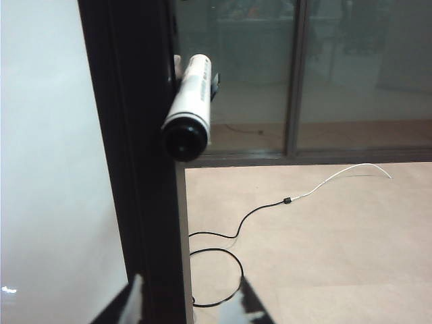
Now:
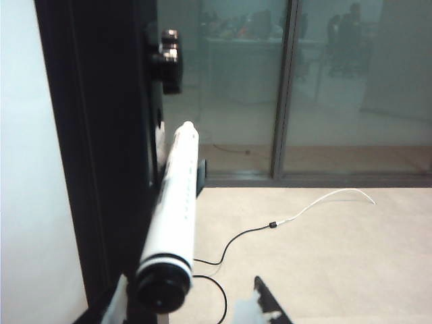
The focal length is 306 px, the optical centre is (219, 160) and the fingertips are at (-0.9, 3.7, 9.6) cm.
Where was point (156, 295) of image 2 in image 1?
[179, 144]
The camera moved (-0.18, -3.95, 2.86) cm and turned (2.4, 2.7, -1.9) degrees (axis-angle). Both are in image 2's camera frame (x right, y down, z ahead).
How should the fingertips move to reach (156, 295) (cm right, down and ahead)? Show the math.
Match in image 1: (179, 144)
Lens distortion: small
Corrected for the turn = (179, 144) rotated by (-2.4, -2.7, 1.9) degrees = (165, 155)
Parallax in y = 155 - 295 = -140 px
Pixels from centre = 155 - 160 = -5 px
Depth = (focal length * move down - pixels from centre * move ahead) / parallax = (306 * (-3.95) - (-5) * 2.86) / (-140) = (-1208.7 - (-14.3)) / (-140) = -1194.4 / (-140) = 8.5 cm
Right of the camera = (x - centre x) * depth / focal length = (156 - 219) * 8.5 / 306 = -1.8 cm
Down from the camera = (y - centre y) * depth / focal length = (295 - 160) * 8.5 / 306 = 3.8 cm
Offset = (right, down, depth) - fingertips = (-1.8, 3.8, 8.5) - (-0.9, 3.7, 9.6) = (-0.9, 0.1, -1.1) cm
Would closing now pinch that exact spot? yes
